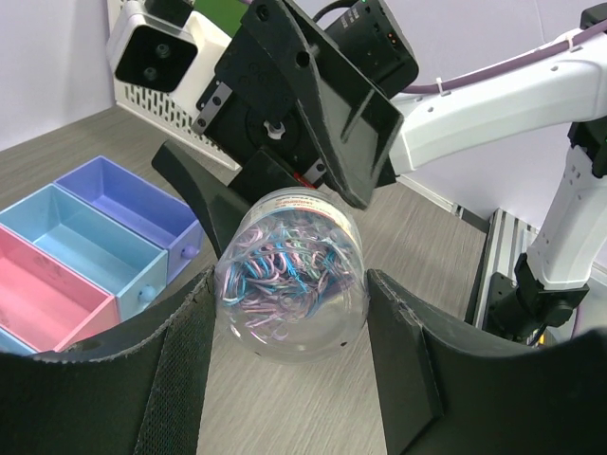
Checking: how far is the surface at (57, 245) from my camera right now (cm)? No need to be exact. 46 centimetres
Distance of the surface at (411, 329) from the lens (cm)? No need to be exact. 9 centimetres
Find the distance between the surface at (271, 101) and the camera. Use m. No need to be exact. 0.22 metres
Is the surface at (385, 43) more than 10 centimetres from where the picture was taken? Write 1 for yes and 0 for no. 1
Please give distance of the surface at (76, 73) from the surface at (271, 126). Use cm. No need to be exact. 50 centimetres
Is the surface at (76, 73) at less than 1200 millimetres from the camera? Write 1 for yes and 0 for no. 1
